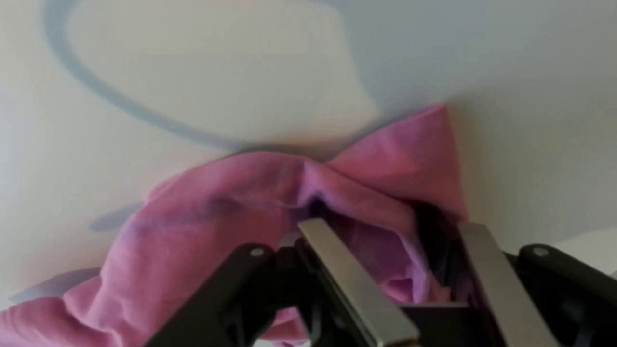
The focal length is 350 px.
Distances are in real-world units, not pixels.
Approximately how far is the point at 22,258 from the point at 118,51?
0.15m

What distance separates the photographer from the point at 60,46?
12.4 cm

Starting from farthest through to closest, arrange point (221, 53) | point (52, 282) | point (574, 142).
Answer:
1. point (52, 282)
2. point (574, 142)
3. point (221, 53)

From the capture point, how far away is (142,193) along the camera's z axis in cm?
17.1

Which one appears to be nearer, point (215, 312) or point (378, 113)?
point (215, 312)

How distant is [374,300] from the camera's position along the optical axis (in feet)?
0.28

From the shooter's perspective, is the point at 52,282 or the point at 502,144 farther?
the point at 52,282

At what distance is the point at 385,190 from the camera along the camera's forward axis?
142 millimetres

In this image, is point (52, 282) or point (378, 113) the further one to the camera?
point (52, 282)

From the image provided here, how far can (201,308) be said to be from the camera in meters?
0.09

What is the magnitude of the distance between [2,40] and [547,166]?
0.747 ft

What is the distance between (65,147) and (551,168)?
0.22 m

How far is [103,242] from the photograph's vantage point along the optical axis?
7.61 inches

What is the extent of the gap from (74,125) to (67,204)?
0.05 meters

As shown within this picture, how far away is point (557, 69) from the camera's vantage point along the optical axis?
136 mm

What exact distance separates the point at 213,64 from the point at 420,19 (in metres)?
0.07

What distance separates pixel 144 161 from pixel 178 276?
5.4cm

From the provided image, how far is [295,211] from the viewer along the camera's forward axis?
6.08 inches

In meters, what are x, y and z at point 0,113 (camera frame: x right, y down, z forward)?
(-0.126, -0.025, 0.145)

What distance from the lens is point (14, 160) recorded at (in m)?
0.16

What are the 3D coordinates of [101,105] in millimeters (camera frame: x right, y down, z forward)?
(-83, -28, 140)

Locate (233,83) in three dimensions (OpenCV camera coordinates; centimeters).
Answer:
(-2.9, -3.5, 13.6)

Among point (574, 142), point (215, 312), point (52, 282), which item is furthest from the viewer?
point (52, 282)
